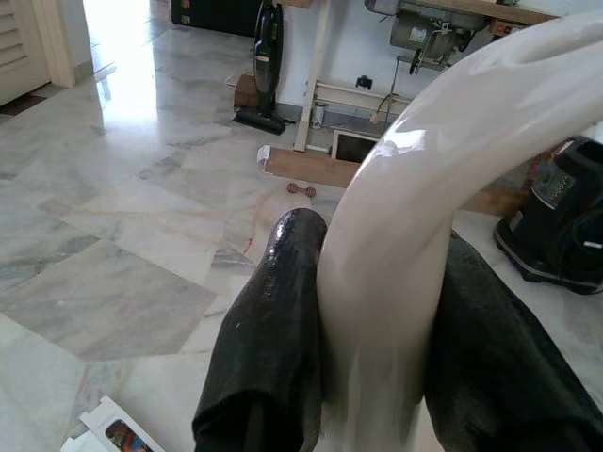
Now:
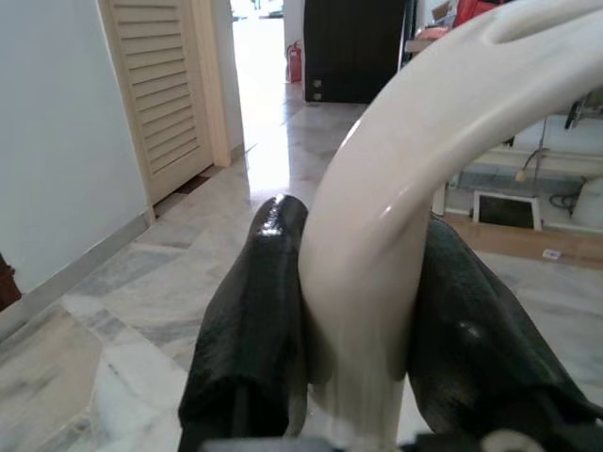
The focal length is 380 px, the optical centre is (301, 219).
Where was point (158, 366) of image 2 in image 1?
out of view
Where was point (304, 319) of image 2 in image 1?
on the gripper
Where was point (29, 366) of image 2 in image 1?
out of view
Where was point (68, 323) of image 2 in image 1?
out of view
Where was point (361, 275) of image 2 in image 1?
moved
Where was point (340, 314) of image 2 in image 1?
moved
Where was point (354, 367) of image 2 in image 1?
moved
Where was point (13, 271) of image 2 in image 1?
out of view
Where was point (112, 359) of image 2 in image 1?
out of view
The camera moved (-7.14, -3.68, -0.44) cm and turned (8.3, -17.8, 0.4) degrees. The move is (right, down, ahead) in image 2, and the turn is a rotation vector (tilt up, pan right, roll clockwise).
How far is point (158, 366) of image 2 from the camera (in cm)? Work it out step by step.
Match in image 1: out of view, so can't triangulate
Depth by eye ~ 95.7 cm
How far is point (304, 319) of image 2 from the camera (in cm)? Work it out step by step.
Match in image 1: it moves with the camera, so can't triangulate
Depth by eye ~ 6.3 cm
